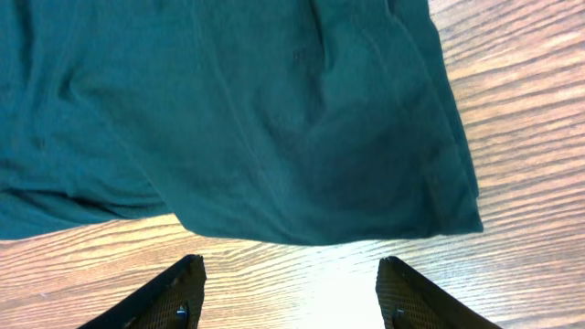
<question>How far to the side of the end effector does the dark garment located at (252, 115) lie (m)?</question>
<answer>Left by 0.026 m</answer>
<question>What forward distance along the gripper's pointing direction separates the fingertips from the dark garment located at (252, 115) (m)?</question>
<answer>0.122 m</answer>
<question>In the camera on the hand, the dark garment located at (252, 115) is how much up or down from the gripper center line (m)?</question>
<answer>Up by 0.018 m</answer>
